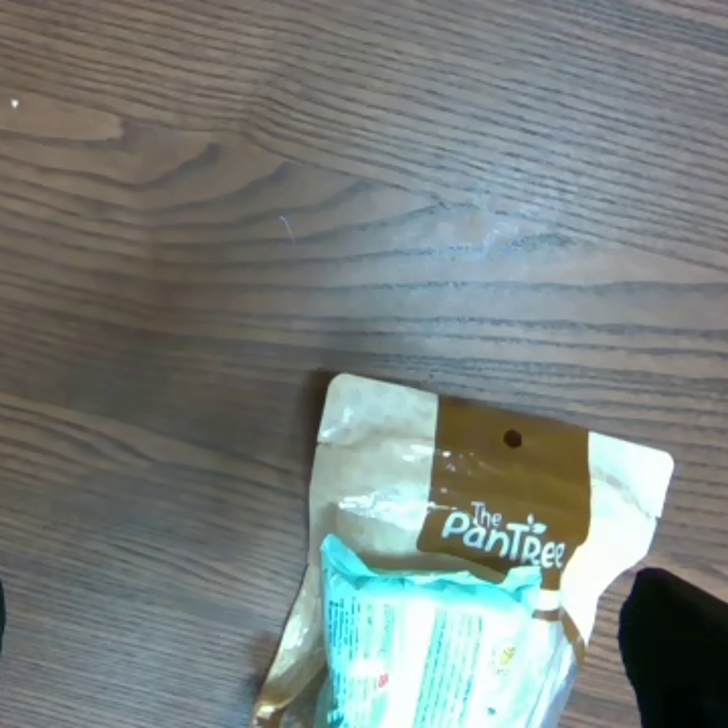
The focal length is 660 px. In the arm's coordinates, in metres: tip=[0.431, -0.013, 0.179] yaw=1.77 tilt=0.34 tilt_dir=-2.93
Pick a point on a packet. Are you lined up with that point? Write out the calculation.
Packet: pixel (460, 486)
Spot straight below the gripper: (302, 393)
Gap right in the image ~ 0.059 m
Gap up in the image ~ -0.028 m
Image right, in the arm's axes = (cos(yaw), sin(yaw)) = (cos(1.77), sin(1.77)) = (-0.198, 0.980)
Image up, in the arm's axes = (-sin(yaw), cos(yaw)) = (-0.980, -0.198)
Move = gap right * image right + gap up * image up = 0.059 * (-0.198, 0.980) + (-0.028) * (-0.980, -0.198) = (0.016, 0.063) m
New position = tip + move = (0.431, -0.013) + (0.016, 0.063) = (0.447, 0.050) m
Length of the move = sqrt(0.016**2 + 0.063**2) = 0.065 m
Lined up (within 0.02 m)? 0.065 >= 0.02, so no
